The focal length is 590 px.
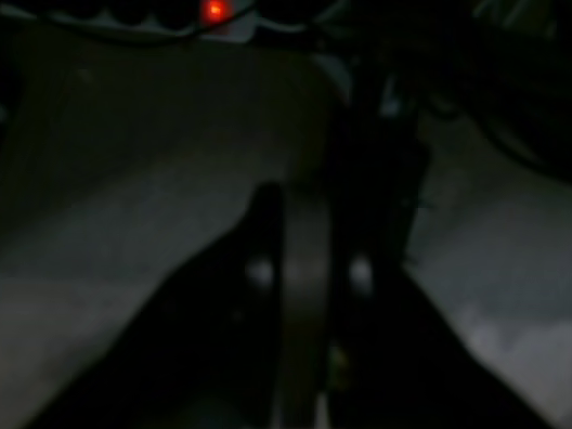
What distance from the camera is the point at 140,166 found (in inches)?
23.03

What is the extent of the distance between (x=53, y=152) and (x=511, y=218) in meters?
0.47

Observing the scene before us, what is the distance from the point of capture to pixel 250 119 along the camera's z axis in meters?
0.58

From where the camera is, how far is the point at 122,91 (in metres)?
0.55

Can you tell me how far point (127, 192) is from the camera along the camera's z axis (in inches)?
23.37

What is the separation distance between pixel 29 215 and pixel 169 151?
154mm

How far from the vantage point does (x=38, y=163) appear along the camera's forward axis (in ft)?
1.86

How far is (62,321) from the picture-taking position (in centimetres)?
63.3

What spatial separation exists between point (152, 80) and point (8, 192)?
178 mm

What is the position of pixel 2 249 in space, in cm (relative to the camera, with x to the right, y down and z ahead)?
(-28.6, 3.6, 59.4)

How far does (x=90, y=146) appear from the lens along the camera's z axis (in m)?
0.57

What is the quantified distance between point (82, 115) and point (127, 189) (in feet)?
0.27

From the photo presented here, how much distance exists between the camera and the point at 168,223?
0.61m

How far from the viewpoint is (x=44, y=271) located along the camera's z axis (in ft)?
2.00

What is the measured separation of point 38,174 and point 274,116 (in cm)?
23.5

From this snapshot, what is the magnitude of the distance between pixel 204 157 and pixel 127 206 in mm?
93

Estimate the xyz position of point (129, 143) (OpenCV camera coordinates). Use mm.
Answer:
(-150, -67, 573)

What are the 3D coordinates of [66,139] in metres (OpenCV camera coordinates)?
(-0.207, -0.070, 0.562)
